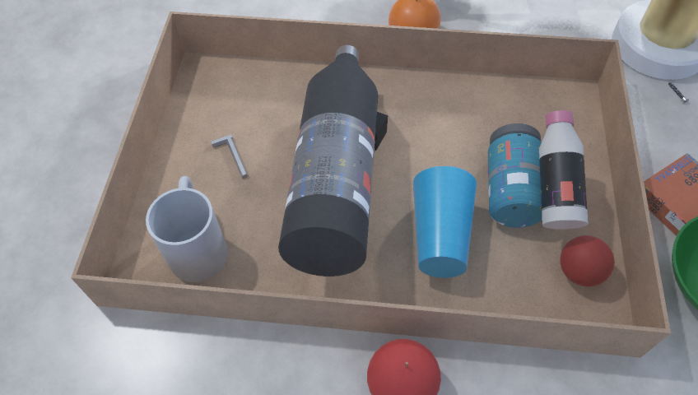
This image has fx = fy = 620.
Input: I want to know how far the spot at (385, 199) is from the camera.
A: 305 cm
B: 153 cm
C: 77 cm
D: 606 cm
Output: C
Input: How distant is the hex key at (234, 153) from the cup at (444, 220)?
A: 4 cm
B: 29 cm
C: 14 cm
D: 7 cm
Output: B
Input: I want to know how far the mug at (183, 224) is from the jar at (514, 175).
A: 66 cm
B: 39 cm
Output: B
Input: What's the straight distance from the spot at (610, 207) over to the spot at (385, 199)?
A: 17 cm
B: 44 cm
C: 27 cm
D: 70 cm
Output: C
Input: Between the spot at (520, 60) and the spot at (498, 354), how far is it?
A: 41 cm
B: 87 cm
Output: A
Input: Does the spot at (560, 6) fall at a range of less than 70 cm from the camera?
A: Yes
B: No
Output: B
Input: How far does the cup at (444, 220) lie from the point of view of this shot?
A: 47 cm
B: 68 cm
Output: B
